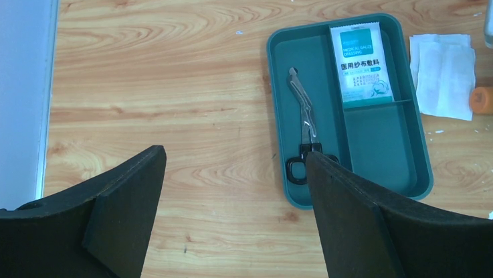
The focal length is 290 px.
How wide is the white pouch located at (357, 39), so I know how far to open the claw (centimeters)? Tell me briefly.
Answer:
Just about 5.7 cm.
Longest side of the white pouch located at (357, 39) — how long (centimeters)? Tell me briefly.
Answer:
It's about 9.8 cm long.
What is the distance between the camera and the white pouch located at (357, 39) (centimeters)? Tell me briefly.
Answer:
It's about 34.7 cm away.
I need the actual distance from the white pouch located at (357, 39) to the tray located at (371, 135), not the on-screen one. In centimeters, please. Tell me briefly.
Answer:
I get 11.6 cm.
